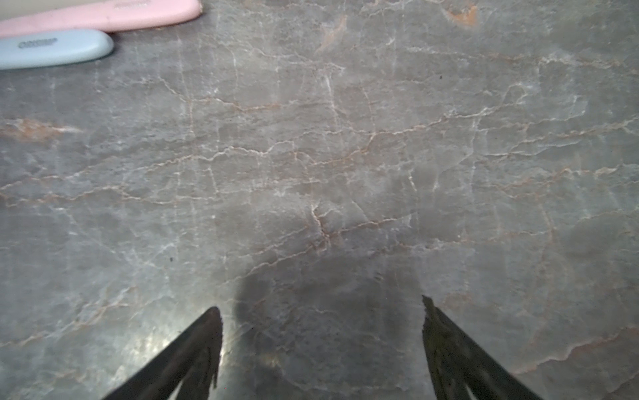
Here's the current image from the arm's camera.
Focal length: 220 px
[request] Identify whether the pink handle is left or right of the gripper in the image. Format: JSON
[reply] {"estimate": "left"}
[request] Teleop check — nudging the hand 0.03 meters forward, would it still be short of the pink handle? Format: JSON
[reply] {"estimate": true}
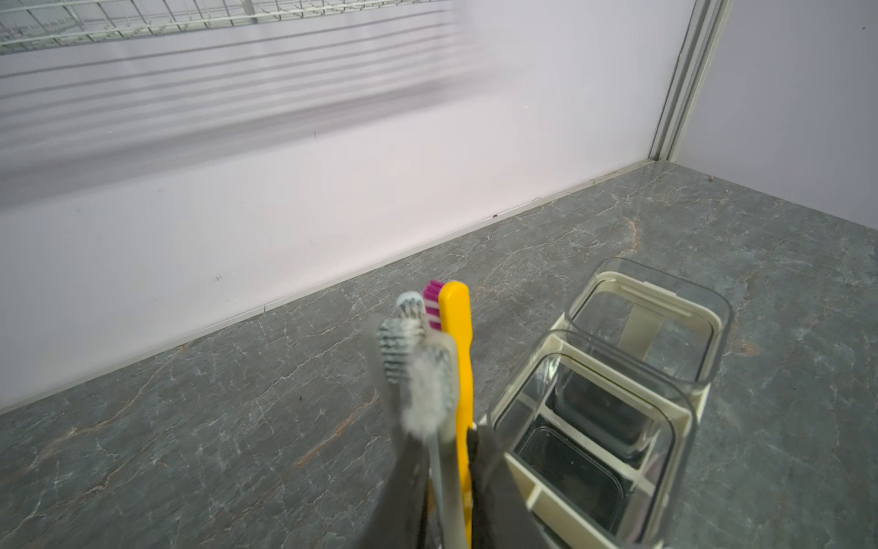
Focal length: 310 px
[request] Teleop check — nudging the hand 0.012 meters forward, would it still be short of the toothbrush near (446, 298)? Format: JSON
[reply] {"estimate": true}
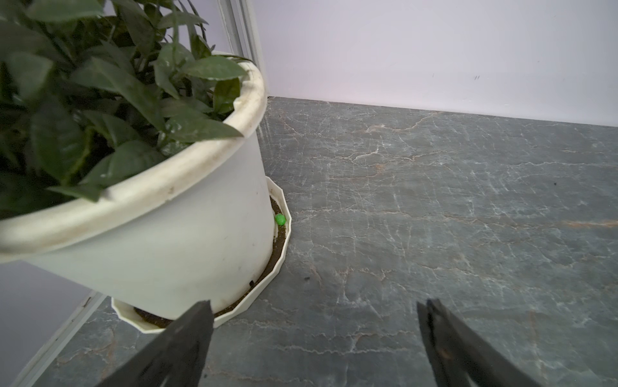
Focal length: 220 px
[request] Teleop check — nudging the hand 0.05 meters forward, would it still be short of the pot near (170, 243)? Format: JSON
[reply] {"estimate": false}
